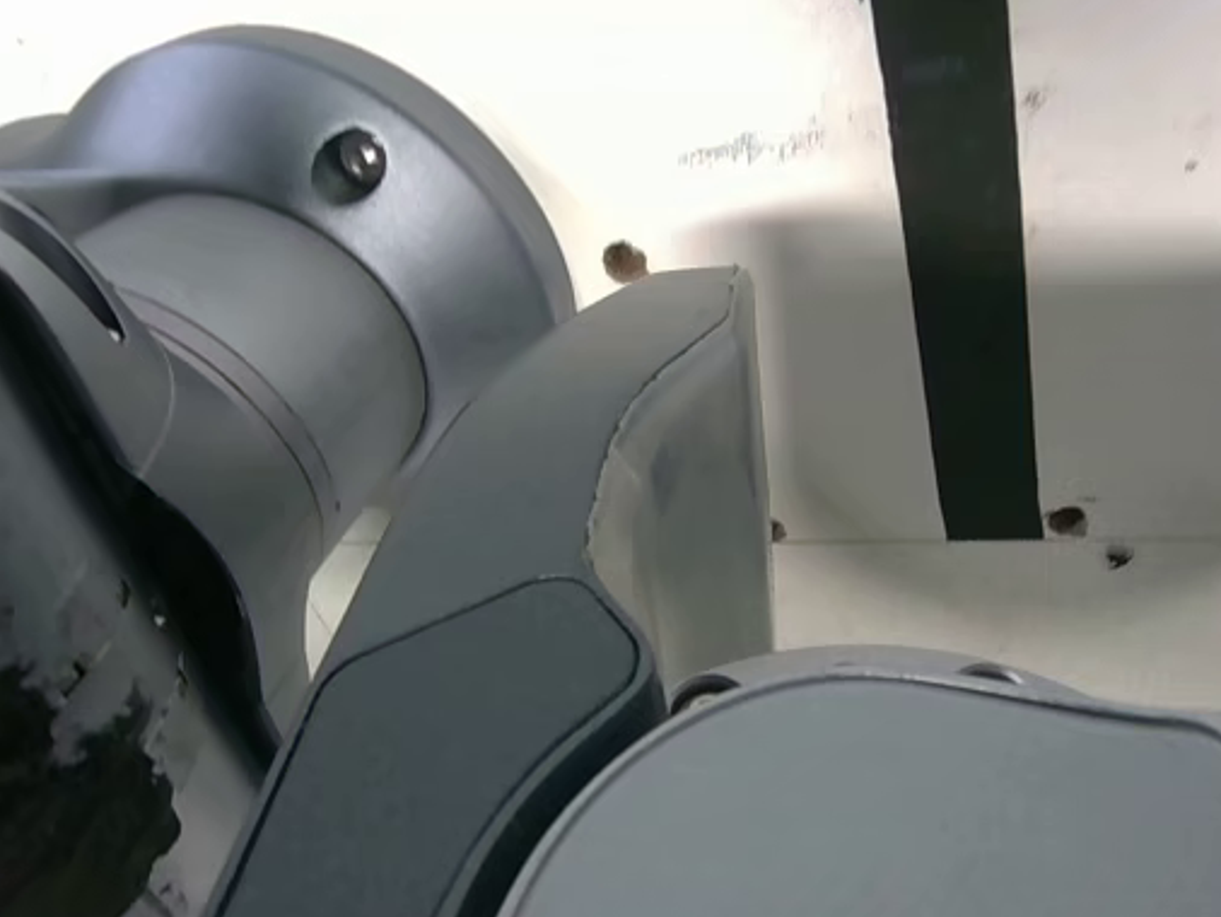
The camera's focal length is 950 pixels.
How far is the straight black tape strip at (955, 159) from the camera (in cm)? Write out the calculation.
Actual size: about 2.0 cm
Endpoints: (893, 166), (1016, 153)
Apparent size = sqrt((1016 - 893)^2 + (166 - 153)^2) = 124 px
Distance = focal length * actual size / apparent size = 950 * 2.0 / 124 = 15.3 cm
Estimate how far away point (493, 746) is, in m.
0.063
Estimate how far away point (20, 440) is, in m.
0.100
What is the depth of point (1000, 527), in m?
0.198
